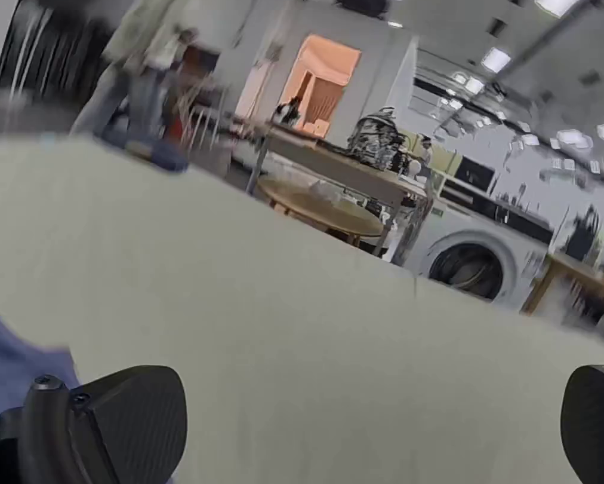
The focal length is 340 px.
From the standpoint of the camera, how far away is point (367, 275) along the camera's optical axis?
2.681 feet

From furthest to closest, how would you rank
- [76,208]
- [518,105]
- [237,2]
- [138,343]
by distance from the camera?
[518,105]
[237,2]
[76,208]
[138,343]

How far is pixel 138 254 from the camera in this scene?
1.674ft

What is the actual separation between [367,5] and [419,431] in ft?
21.525

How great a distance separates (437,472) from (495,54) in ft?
25.109

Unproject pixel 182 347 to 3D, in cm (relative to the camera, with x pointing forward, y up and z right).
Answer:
(38.6, -12.6, -14.5)

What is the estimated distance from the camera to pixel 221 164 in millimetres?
3781

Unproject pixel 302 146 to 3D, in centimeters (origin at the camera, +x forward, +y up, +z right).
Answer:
(151.5, 43.2, -0.3)

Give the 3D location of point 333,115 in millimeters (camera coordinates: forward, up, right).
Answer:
(6166, 2401, 550)

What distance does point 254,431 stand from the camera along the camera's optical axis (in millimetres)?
319

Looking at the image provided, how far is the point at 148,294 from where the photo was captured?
442 mm

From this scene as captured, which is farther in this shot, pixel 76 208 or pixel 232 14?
pixel 232 14

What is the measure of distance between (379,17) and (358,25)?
46.7cm

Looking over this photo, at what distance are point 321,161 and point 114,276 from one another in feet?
4.092

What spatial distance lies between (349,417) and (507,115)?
358.28 inches

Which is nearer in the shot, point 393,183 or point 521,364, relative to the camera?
point 521,364

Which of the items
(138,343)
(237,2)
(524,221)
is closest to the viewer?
(138,343)

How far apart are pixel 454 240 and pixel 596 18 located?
7.169 meters

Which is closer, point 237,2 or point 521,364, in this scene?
point 521,364

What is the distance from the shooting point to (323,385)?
41.9cm

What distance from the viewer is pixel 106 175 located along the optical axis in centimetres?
69.9

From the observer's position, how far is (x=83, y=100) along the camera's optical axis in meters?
3.729

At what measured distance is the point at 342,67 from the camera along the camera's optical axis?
6153mm
